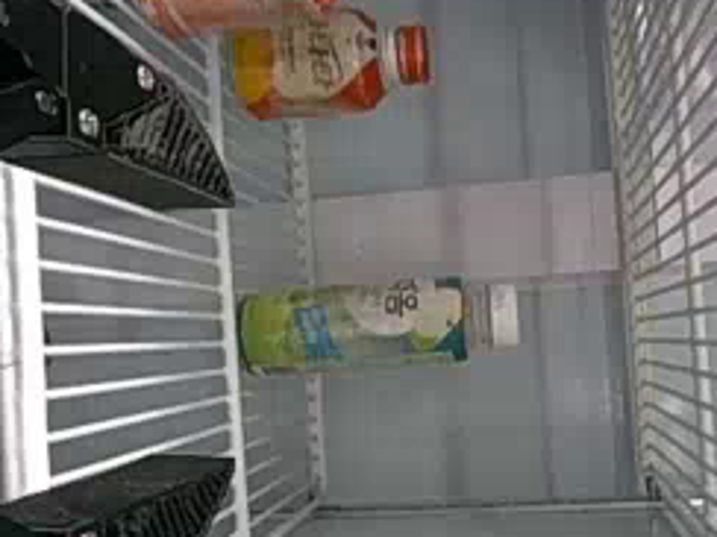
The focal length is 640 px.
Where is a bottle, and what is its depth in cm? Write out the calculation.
Position in the image: (318, 68)
Edge pixels: (235, 68), (431, 57)
Apparent size = √((431 - 235)² + (68 - 57)²) = 196 px
Real size ≈ 13.0 cm
Depth = focal length × real size / apparent size = 640 × 13.0 / 196 = 42.4 cm
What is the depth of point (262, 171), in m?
0.56
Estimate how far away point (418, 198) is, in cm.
55.6
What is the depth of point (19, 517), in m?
0.12
